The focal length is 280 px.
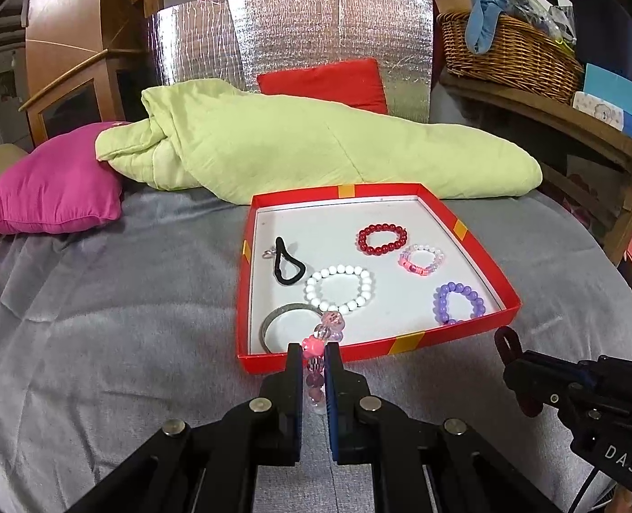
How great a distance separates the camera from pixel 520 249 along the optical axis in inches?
13.14

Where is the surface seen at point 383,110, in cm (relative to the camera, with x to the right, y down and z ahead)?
(22.6, -49.1, 82.1)

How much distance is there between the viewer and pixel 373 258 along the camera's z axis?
0.31 m

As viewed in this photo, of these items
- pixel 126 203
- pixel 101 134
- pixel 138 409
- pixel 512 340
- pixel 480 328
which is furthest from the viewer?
pixel 126 203

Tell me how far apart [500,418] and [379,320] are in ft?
0.47

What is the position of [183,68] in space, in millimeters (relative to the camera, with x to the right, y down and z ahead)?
(-456, -680, 734)

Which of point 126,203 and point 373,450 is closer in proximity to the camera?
point 373,450

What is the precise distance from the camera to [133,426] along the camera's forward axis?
6.37 inches

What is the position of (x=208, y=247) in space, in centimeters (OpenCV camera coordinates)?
(-14.4, -1.3, 35.2)

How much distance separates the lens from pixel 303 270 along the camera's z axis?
0.29 metres

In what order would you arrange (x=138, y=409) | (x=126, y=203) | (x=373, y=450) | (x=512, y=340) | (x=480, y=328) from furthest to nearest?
(x=126, y=203), (x=480, y=328), (x=138, y=409), (x=512, y=340), (x=373, y=450)

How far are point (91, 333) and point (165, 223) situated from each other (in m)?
0.25

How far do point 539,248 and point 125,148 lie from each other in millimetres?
703

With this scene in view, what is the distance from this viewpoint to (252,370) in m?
0.21

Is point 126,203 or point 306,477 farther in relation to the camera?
point 126,203

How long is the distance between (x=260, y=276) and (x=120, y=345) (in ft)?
0.58

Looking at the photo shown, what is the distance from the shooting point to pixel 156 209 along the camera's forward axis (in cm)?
45.4

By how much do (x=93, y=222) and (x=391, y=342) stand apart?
1.678 feet

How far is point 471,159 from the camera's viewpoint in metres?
0.42

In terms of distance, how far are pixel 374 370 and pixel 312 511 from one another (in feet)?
0.40

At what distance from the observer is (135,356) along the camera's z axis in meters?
0.22

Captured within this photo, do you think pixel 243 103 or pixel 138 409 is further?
pixel 243 103

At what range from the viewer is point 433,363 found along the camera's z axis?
20.9cm
